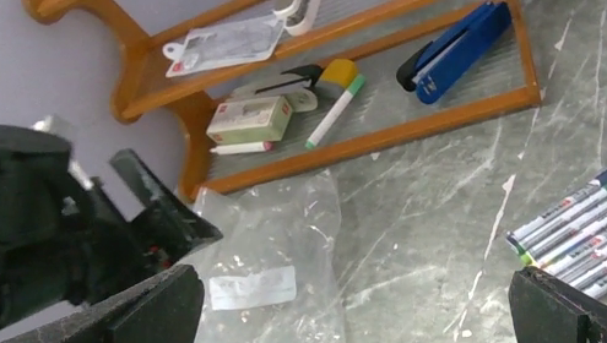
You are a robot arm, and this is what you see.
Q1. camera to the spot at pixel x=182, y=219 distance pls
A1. 17.7 in

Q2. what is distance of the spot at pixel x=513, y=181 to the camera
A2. 20.9 in

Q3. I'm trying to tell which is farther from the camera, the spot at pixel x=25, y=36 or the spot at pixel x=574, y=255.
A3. The spot at pixel x=25, y=36

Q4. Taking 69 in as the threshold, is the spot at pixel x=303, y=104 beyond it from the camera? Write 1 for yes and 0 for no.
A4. 0

